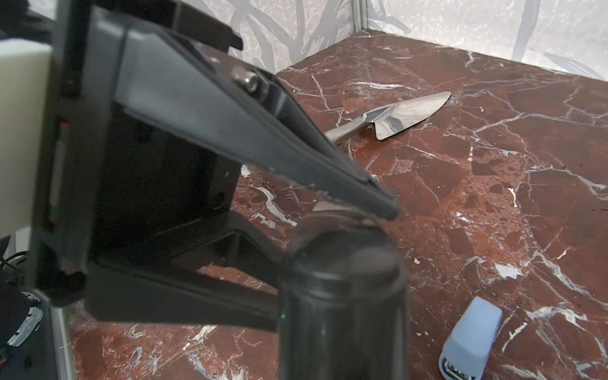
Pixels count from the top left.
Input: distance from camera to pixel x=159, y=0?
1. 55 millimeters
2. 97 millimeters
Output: 2. 97 millimeters
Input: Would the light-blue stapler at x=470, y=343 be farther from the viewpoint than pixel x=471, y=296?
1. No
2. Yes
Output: 1. No
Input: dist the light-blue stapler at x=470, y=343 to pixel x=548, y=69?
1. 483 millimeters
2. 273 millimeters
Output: 1. 483 millimeters
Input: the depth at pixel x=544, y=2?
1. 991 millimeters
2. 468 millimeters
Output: 2. 468 millimeters
